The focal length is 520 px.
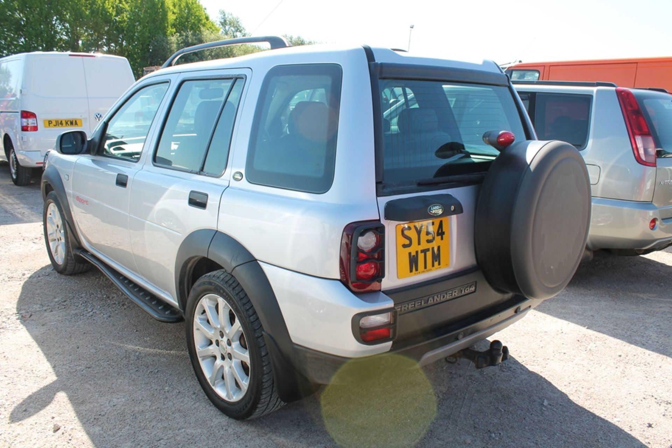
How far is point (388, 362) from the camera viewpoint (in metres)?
2.18

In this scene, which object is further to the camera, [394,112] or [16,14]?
[16,14]

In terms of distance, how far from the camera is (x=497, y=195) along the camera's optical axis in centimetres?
233

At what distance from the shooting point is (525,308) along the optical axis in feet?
9.18

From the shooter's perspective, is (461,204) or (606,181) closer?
(461,204)

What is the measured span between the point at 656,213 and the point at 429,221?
9.98ft

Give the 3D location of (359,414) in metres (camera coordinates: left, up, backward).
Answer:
(-0.13, -1.02, -2.79)

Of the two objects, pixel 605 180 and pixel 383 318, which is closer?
pixel 383 318

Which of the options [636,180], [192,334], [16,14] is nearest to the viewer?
[192,334]

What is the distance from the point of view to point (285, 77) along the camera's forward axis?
2.45 meters

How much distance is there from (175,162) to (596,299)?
366 centimetres

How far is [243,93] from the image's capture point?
2.63m

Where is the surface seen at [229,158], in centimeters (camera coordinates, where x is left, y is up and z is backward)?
(53, 33, -261)

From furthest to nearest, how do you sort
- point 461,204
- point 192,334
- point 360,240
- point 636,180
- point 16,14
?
point 16,14, point 636,180, point 192,334, point 461,204, point 360,240

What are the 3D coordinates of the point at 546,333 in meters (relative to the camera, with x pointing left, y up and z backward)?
(-1.54, -0.80, -3.80)

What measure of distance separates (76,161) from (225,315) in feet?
7.67

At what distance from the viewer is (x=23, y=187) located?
360 inches

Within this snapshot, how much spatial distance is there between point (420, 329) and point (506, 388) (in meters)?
1.11

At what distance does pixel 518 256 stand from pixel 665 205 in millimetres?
2893

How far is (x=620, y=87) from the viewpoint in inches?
181

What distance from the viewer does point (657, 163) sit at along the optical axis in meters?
4.31

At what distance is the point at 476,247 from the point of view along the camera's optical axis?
245 centimetres

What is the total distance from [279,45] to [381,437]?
7.53ft
